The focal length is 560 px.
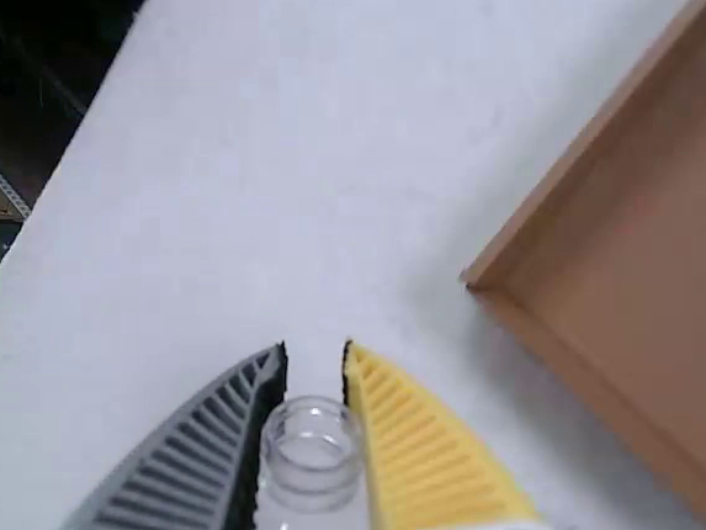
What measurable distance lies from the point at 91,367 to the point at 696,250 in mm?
289

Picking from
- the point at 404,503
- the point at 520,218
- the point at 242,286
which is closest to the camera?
the point at 404,503

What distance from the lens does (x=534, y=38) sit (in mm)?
229

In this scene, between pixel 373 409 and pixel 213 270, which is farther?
pixel 213 270

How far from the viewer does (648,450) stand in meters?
0.195

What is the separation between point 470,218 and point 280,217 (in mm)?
89

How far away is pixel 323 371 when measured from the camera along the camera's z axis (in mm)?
255

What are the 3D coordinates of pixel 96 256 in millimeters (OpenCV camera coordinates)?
(-139, -4, 299)

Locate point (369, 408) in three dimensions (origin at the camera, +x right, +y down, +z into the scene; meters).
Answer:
(0.003, 0.030, 0.114)

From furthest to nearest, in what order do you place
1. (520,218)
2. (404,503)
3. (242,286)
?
(242,286), (520,218), (404,503)

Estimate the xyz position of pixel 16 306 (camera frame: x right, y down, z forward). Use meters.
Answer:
(-0.194, 0.024, 0.317)

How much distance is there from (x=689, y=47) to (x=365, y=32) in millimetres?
127

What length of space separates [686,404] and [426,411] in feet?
0.481

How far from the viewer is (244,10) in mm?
272

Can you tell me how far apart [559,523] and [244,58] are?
0.248m

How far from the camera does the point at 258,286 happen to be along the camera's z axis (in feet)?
0.878

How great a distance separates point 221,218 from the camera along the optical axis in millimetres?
275

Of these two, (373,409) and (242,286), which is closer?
(373,409)

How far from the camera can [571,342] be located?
220mm

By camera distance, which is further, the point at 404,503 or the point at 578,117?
the point at 578,117

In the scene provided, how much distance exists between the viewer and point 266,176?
0.878ft

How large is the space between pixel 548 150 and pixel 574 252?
42 mm

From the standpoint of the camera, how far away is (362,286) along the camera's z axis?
0.250m
